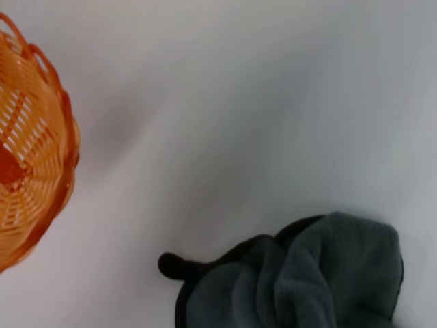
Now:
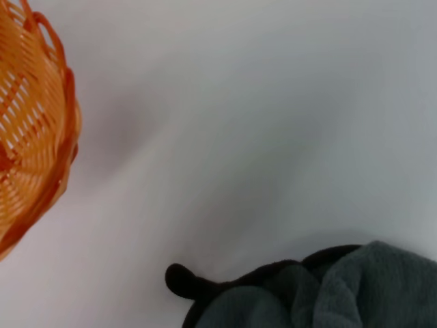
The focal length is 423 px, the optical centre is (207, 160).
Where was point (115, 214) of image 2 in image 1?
[116, 203]
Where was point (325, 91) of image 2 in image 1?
[289, 84]
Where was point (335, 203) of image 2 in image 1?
[302, 180]
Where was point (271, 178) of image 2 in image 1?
[246, 163]
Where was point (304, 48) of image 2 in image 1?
[268, 47]
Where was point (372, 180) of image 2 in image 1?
[332, 158]
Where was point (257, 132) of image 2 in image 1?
[232, 124]
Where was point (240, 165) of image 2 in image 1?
[219, 153]
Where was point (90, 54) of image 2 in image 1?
[81, 65]
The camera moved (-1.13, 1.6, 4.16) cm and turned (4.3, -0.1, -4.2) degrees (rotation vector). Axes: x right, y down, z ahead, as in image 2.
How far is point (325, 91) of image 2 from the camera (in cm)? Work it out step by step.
Match in image 1: (289, 84)
Lens distortion: small
Without the rotation = (289, 84) rotated by (-4.3, 0.1, 4.2) degrees = (293, 122)
Shift in x = 293 - 325 = -32 px
Pixels from centre = 293 - 207 = 86 px
Depth = (focal length * move right - pixels from centre * move ahead) / shift = (423 * (-1.13) - 86 * 4.16) / (-32) = (-477.99 - 357.76) / (-32) = -835.75 / (-32) = 26.1 cm
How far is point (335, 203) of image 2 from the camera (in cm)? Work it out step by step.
Match in image 1: (302, 180)
Lens distortion: small
Without the rotation = (302, 180) rotated by (-4.3, 0.1, 4.2) degrees = (301, 219)
Shift in x = 301 - 335 = -34 px
Pixels from centre = 301 - 207 = 94 px
Depth = (focal length * move right - pixels from centre * move ahead) / shift = (423 * (-1.13) - 94 * 4.16) / (-34) = (-477.99 - 391.04) / (-34) = -869.03 / (-34) = 25.6 cm
